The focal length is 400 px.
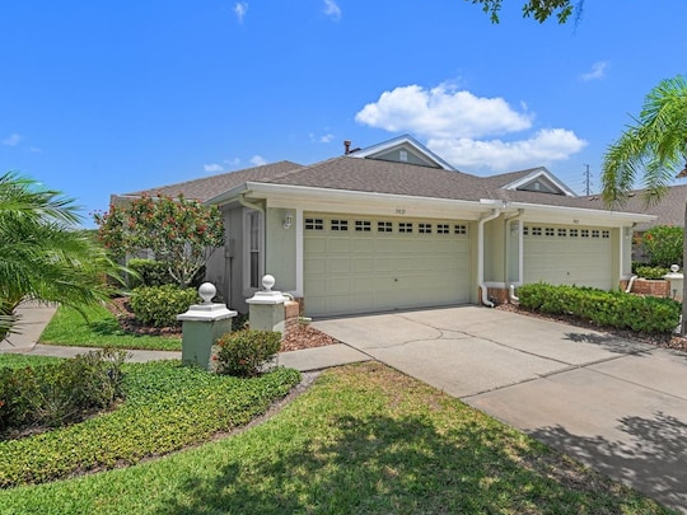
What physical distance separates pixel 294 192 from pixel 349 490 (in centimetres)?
652

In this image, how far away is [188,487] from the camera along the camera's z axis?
120 inches

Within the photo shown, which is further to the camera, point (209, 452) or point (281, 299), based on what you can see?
point (281, 299)

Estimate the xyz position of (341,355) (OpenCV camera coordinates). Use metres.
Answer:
(-0.02, 1.60, 6.60)

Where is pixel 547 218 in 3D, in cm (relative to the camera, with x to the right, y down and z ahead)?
(640, -124, 1227)

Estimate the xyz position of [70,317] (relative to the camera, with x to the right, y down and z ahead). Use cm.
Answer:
(-703, 154, 1089)

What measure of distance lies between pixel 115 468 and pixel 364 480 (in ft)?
6.82

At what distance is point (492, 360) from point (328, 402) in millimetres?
3101

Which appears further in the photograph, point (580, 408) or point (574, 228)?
point (574, 228)

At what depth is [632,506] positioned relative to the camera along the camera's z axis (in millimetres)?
2772

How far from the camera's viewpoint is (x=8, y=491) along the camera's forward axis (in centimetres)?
312

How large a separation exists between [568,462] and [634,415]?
5.37 ft

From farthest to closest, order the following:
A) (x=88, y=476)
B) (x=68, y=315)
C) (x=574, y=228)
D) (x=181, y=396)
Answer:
(x=574, y=228) → (x=68, y=315) → (x=181, y=396) → (x=88, y=476)

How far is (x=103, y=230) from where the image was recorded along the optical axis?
9.42 m

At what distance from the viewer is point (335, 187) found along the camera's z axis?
9.32m

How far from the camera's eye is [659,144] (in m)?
7.17

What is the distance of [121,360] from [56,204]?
6.34 feet

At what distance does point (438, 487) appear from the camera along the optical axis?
3.01 metres

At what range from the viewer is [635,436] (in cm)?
385

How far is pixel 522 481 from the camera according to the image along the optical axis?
3.09 meters

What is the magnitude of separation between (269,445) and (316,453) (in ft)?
1.50

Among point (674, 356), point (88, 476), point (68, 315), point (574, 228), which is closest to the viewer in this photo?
point (88, 476)
